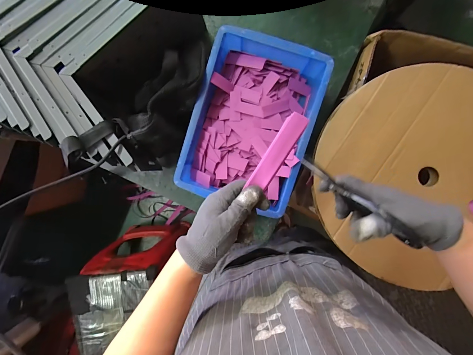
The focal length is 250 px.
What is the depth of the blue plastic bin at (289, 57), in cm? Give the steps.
Opposite edges: (258, 31), (205, 197)
Real size ≈ 33.2 cm
Size in the image = √((258 − 205)² + (197 − 31)²) = 174 px
Depth = focal length × real size / size in the image = 250 × 33.2 / 174 = 47.7 cm
